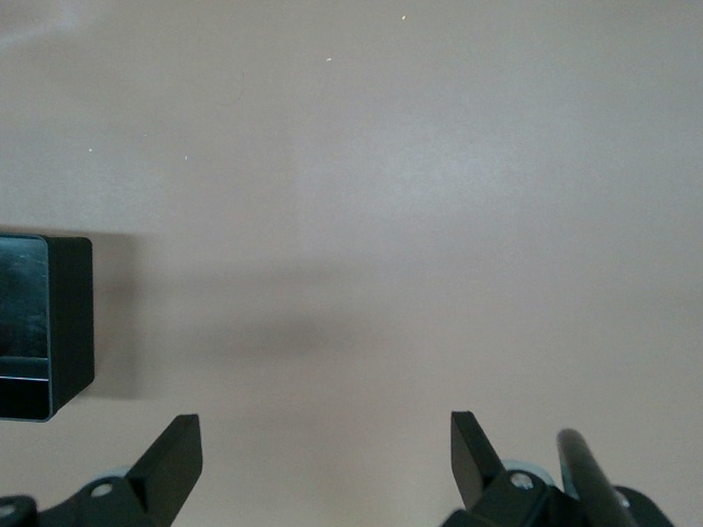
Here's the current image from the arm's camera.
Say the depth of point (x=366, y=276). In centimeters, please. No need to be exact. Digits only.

61

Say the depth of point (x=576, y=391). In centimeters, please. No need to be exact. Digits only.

62

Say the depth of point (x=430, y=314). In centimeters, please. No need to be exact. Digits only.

61

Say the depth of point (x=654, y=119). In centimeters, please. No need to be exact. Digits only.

57

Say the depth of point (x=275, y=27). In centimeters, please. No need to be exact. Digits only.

57

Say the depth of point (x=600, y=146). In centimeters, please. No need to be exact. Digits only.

58

